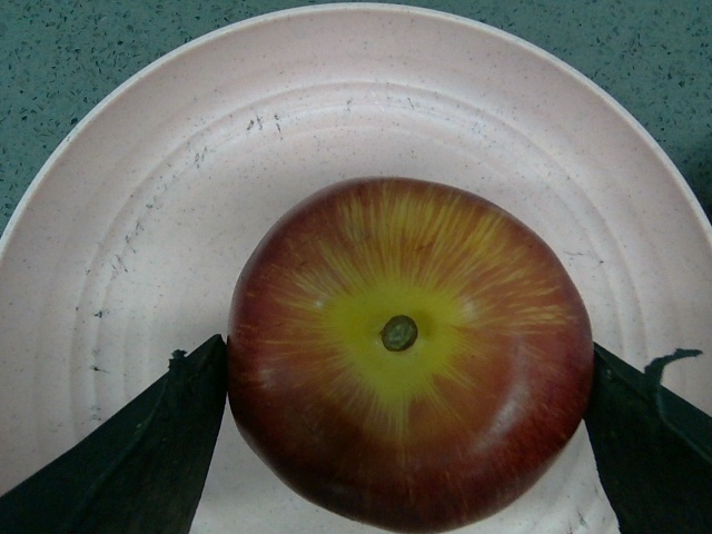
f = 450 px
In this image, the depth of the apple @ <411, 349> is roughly 0.082m.
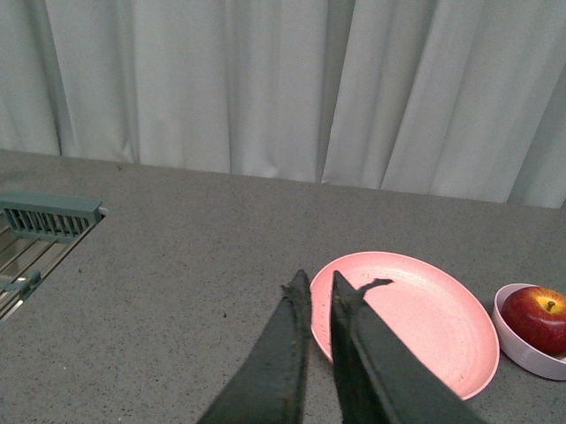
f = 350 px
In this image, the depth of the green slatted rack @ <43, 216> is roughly 0.649m.
